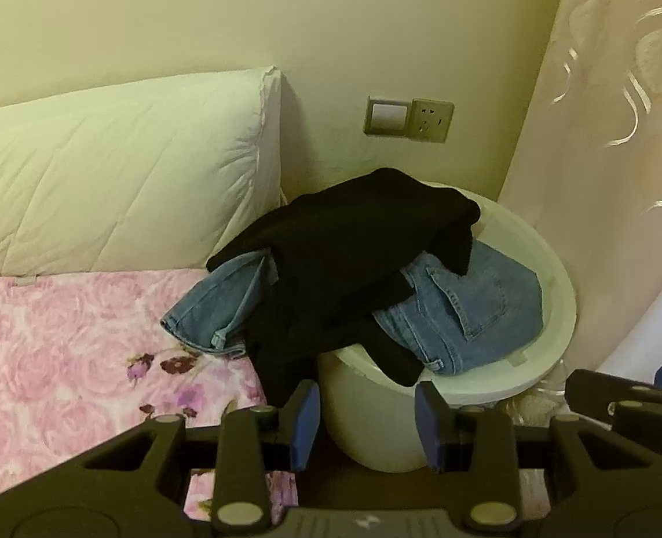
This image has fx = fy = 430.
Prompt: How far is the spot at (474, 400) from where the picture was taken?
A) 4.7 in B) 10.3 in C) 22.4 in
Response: C) 22.4 in

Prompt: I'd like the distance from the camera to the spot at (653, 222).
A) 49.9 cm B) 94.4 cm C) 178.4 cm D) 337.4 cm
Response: A) 49.9 cm

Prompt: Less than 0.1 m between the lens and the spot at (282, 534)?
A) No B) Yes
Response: B) Yes

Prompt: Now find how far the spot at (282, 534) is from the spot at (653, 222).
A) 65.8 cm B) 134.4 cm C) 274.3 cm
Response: A) 65.8 cm

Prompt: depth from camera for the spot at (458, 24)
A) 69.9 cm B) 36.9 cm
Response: A) 69.9 cm

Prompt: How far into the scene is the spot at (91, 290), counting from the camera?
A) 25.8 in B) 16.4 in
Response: A) 25.8 in

